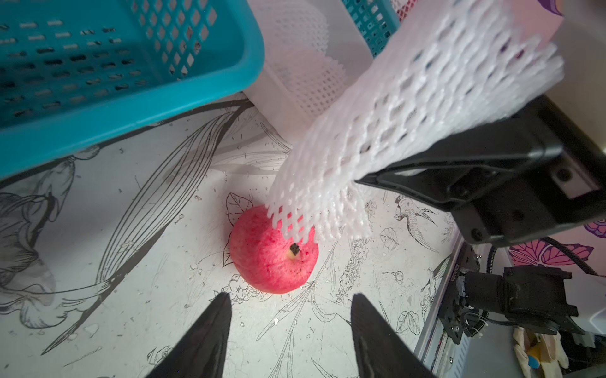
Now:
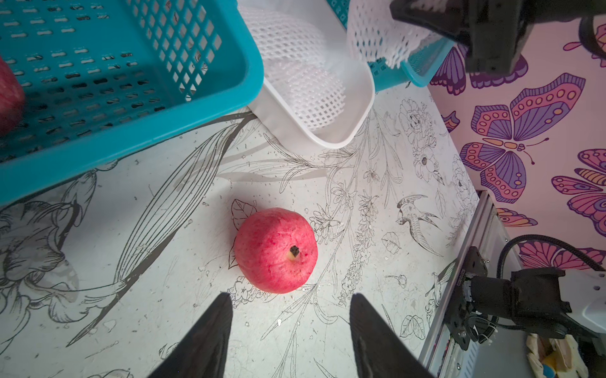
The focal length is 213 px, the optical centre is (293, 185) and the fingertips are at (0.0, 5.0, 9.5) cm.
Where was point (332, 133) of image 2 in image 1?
[333, 124]
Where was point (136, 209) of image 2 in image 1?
[121, 203]
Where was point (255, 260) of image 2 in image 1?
[253, 258]
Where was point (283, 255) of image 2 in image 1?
[282, 254]
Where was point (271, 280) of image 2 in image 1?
[270, 280]
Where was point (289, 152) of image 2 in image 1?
[288, 144]
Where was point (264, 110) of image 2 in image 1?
[262, 97]
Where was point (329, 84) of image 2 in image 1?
[331, 71]
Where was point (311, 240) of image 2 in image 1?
[312, 238]
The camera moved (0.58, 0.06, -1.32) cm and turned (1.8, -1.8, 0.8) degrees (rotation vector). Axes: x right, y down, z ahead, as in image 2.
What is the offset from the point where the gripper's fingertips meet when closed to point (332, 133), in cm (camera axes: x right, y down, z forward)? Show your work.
Same point in image 1: (333, 124)
Lens distortion: small
With the camera's turn undone = (333, 124) rotated by (-1.8, 1.8, -0.8) degrees = (339, 130)
Parallax in x = 339 − 332 = 7 px, too small to triangulate
Estimated depth ≈ 26.2 cm
Right of the camera ≈ 4.8 cm
Down from the camera ≈ -6.1 cm
Offset = (right, down, depth) − fingertips = (4.8, -6.1, 26.2) − (0.0, 5.0, 9.5) = (4.8, -11.1, 16.7) cm
Between the fingers? no
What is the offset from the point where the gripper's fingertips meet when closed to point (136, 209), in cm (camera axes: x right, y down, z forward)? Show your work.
Same point in image 1: (121, 203)
Lens distortion: small
With the camera's turn undone = (121, 203) rotated by (-1.8, 1.8, -0.8) degrees = (132, 212)
Parallax in x = 132 − 136 = -4 px, too small to triangulate
Estimated depth ≈ 18.3 cm
Right of the camera = (x − centre x) × depth ÷ focal length = (136 − 293) × 18.3 ÷ 213 = -13.5 cm
Down from the camera = (y − centre y) × depth ÷ focal length = (209 − 185) × 18.3 ÷ 213 = 2.1 cm
Offset = (right, down, depth) − fingertips = (-13.5, 2.1, 18.3) − (0.0, 5.0, 9.5) = (-13.5, -2.9, 8.8) cm
Between the fingers? no
